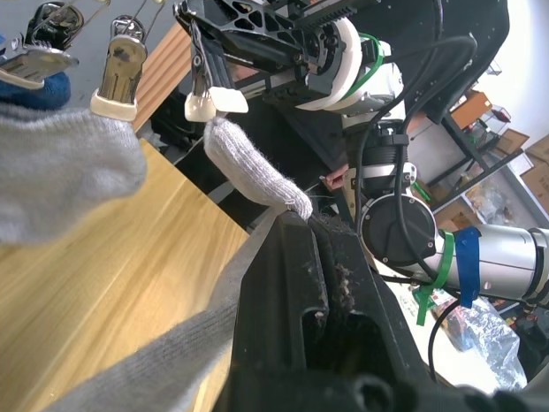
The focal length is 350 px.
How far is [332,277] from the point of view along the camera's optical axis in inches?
2.67

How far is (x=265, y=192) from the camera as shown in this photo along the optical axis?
0.09 m

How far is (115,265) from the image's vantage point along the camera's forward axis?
0.42m

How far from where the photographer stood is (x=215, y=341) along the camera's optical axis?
0.09 m

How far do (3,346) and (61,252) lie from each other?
12.0cm

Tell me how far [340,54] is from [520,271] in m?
0.23

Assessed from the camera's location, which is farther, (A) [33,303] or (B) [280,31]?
(A) [33,303]

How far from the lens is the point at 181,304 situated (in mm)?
443

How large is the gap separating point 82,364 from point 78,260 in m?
0.12

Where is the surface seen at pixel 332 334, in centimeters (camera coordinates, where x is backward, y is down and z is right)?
(-6.3, 2.3, 1.1)

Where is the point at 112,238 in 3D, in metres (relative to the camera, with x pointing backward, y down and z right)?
(-0.449, 0.042, -0.213)

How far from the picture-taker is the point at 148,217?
52.7 cm

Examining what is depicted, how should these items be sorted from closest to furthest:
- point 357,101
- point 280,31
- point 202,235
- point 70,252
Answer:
point 280,31 < point 357,101 < point 70,252 < point 202,235

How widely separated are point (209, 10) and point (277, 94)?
0.216 feet

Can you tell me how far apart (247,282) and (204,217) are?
0.57 meters

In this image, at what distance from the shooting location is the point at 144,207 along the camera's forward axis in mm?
540

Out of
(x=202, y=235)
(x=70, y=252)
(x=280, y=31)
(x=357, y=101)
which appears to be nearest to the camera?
(x=280, y=31)

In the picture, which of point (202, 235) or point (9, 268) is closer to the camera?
point (9, 268)

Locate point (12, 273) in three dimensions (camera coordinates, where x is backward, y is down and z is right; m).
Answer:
(-0.332, 0.066, -0.256)

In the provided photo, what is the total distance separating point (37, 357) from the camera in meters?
0.29

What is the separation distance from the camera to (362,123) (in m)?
0.30

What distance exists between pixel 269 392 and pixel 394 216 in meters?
0.26

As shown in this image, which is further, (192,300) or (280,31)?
(192,300)
